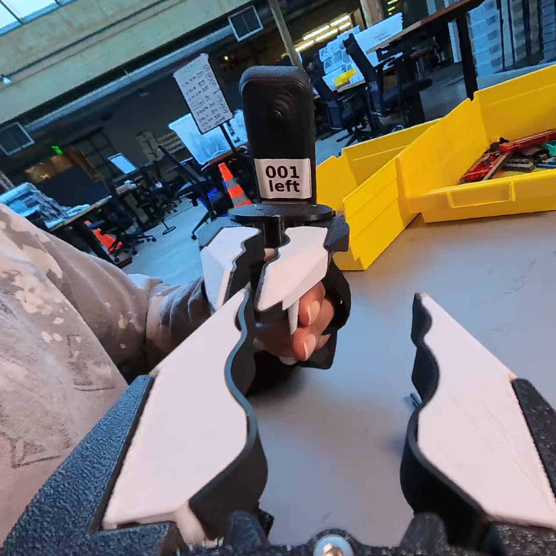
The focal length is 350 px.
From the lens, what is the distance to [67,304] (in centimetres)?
31.6

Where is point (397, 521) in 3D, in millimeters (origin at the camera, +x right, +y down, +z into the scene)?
(71, 145, 180)

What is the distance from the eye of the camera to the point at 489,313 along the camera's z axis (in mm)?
290

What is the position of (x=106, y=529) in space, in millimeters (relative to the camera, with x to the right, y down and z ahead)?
(-28, 43, 59)

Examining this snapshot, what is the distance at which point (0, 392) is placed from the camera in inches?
8.11

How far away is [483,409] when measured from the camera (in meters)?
0.071

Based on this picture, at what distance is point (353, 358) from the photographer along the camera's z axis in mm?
329

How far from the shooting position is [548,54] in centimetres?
427.7

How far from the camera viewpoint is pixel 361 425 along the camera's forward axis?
0.254 metres

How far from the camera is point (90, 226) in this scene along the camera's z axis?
531.2 centimetres

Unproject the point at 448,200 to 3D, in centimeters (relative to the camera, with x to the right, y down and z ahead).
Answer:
(22.5, -9.5, 44.4)

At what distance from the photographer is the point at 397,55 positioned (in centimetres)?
352.5

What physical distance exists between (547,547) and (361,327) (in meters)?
0.327
